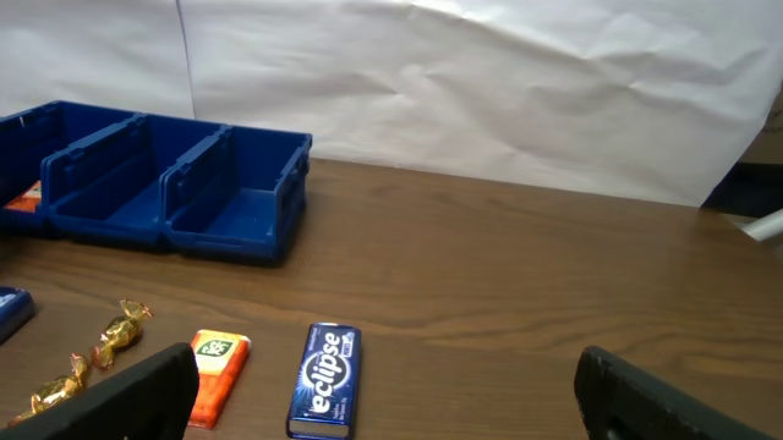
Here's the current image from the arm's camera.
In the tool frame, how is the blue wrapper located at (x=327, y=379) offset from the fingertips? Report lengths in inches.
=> The gripper should go 1.6 inches to the left, 5.2 inches down and 4.0 inches forward.
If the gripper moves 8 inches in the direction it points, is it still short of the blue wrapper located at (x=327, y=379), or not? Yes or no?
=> No.
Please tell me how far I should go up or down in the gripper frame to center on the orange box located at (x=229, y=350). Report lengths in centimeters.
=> The TCP, moving up or down in the end effector's frame to center on the orange box located at (x=229, y=350), needs to go 12.9 centimeters down.
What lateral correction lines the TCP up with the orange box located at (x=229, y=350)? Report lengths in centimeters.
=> Probably 11.0 centimeters to the left.
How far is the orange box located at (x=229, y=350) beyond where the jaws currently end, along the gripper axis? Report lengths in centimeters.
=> Close to 12.1 centimeters.
